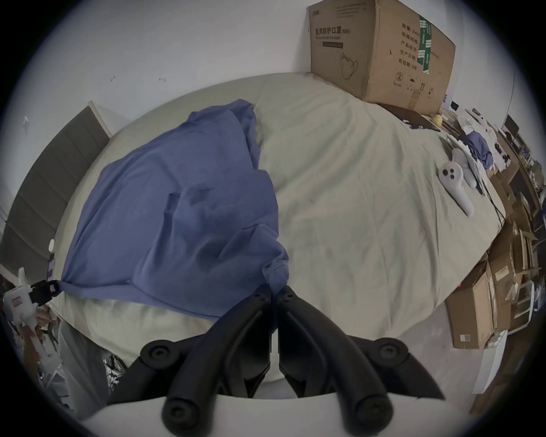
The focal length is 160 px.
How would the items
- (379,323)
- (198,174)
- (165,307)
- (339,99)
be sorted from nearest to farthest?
(379,323) < (165,307) < (198,174) < (339,99)

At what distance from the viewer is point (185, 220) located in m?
0.201

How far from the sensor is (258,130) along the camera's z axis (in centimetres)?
31.5

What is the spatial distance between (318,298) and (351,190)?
15.6 centimetres

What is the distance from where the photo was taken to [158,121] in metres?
0.501

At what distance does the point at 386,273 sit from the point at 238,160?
0.269 m

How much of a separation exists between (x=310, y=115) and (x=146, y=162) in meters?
0.414

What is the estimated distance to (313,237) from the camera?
7.31 inches

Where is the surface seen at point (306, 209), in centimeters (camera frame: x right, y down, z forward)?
(4.4, -1.2, 20.5)

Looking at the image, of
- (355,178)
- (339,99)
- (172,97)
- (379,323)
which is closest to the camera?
(379,323)

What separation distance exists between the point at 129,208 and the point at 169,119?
0.452 meters

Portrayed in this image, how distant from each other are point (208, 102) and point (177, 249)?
58.3 centimetres

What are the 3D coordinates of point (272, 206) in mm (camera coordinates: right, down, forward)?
(0, -15, 208)

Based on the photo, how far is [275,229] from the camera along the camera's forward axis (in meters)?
0.192

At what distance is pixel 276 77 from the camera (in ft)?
2.135

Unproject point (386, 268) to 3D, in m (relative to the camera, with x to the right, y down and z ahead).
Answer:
(0.136, 0.060, 0.157)

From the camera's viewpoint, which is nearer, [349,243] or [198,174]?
[349,243]

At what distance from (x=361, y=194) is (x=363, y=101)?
48.9 centimetres

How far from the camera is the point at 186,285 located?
0.527 ft

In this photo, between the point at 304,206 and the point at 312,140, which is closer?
the point at 304,206

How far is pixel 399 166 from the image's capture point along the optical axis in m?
0.240

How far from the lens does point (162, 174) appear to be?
0.264 metres

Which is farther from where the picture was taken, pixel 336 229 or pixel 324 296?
pixel 336 229
